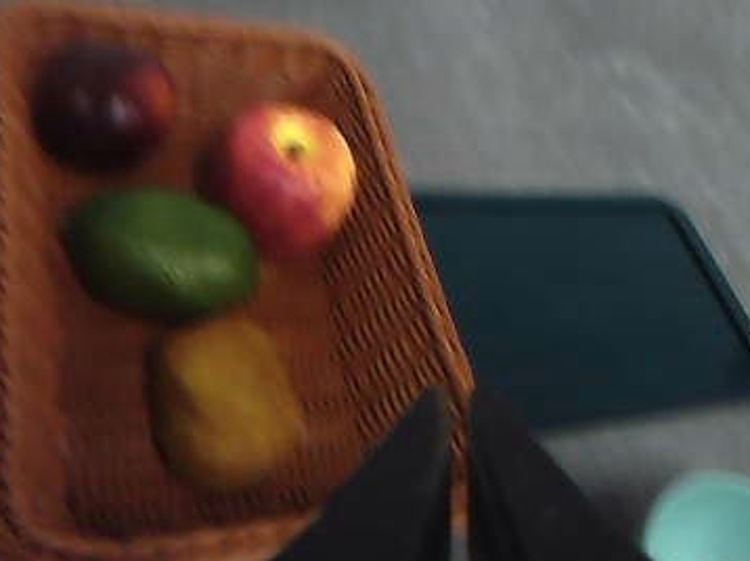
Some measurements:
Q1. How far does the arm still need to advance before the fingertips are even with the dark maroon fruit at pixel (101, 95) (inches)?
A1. 12.6 in

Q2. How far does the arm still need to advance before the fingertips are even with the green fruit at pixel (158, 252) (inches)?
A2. 10.3 in

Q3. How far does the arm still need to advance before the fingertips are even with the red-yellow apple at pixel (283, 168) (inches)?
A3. 12.2 in

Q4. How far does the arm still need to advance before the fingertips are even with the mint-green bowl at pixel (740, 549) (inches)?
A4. 10.8 in

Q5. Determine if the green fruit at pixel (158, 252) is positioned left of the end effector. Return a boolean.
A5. True

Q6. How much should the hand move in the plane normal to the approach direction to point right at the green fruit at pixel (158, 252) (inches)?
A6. Left 5.1 in; down 3.8 in

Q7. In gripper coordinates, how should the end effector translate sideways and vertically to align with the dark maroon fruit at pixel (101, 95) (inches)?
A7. Left 6.5 in; down 1.7 in

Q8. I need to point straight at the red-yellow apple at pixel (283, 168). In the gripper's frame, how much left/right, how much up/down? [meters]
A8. Left 0.083 m; down 0.076 m

